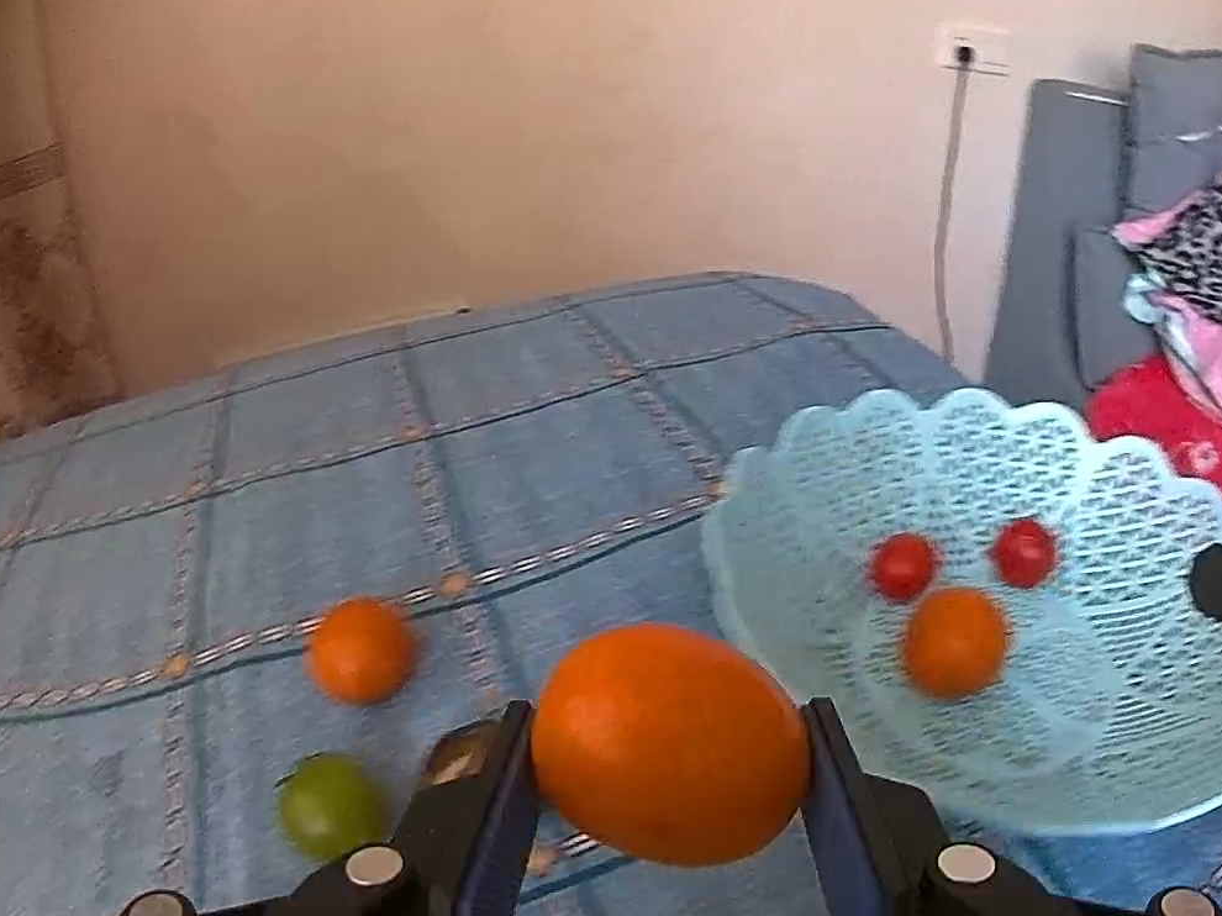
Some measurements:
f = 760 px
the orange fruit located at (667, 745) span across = 4.1 centimeters.
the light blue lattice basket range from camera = 23.7 centimeters.
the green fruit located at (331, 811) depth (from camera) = 19.7 centimeters.
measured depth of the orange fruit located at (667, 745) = 9.8 centimeters.
